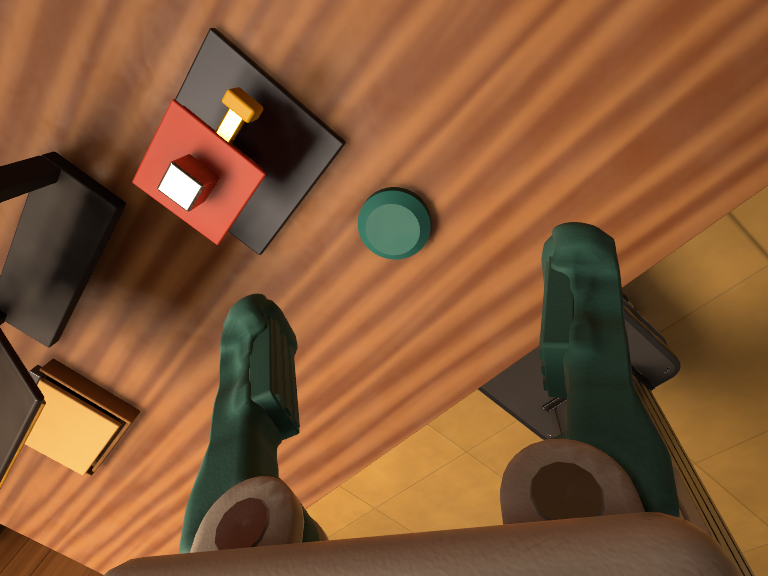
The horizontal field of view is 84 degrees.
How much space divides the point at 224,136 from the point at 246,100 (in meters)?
0.029

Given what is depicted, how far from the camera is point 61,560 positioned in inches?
90.18

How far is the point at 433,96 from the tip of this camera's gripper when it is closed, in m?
0.232

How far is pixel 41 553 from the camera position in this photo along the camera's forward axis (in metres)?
2.258

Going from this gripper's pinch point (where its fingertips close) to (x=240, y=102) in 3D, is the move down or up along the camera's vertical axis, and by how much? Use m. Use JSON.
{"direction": "up", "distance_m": 0.112}

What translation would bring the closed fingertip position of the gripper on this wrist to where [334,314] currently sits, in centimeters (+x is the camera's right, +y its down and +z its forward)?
(-5.5, 2.5, 29.2)

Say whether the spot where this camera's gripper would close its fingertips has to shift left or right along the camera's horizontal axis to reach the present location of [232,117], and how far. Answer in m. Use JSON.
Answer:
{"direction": "left", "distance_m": 0.101}

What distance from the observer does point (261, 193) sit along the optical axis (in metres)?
0.354

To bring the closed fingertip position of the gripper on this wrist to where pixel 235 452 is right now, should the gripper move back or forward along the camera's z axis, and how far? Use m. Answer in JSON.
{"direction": "back", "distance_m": 0.038}

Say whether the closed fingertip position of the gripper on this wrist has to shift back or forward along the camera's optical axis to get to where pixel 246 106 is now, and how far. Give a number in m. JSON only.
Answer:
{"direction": "forward", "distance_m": 0.134}

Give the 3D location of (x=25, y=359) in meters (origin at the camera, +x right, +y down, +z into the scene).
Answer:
(-0.428, 0.085, 0.511)

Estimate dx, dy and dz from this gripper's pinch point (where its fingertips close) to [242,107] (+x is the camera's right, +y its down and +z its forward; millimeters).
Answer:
(-92, -109, 135)

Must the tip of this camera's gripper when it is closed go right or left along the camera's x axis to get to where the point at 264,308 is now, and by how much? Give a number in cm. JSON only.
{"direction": "left", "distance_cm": 4.0}

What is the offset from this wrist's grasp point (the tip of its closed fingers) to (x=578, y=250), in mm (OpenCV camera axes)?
(37, -9, -26)

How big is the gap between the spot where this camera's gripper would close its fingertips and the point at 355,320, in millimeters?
296

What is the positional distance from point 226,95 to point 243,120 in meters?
0.017

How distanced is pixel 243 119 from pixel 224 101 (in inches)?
0.56

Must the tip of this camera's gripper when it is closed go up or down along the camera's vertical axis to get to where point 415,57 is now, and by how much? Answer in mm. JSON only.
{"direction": "up", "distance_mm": 160}

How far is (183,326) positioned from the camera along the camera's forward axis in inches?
17.72

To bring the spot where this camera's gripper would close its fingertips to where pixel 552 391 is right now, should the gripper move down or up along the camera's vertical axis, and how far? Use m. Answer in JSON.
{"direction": "down", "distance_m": 0.021}
